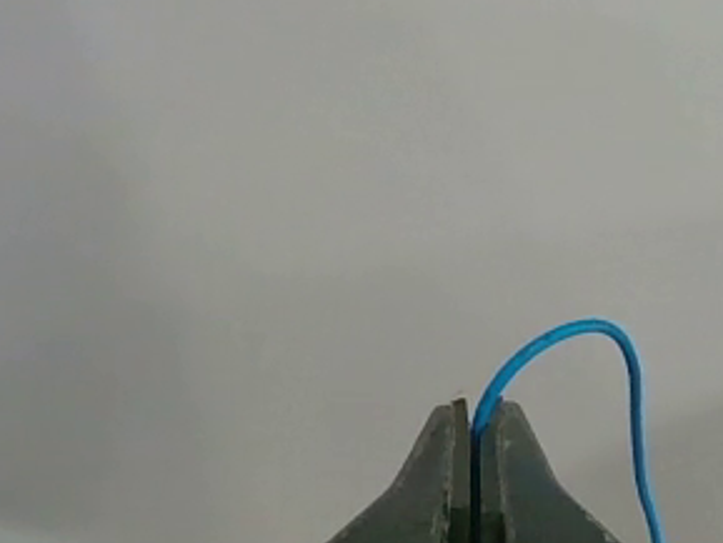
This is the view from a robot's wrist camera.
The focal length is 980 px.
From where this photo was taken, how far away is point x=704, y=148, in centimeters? 67.2 cm
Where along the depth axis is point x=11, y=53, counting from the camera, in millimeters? 581 mm
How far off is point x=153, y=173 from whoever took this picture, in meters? 0.633 m
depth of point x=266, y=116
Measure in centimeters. 62.1 cm
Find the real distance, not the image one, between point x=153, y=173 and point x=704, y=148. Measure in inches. 14.7 in
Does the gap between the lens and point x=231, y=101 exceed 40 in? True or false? false
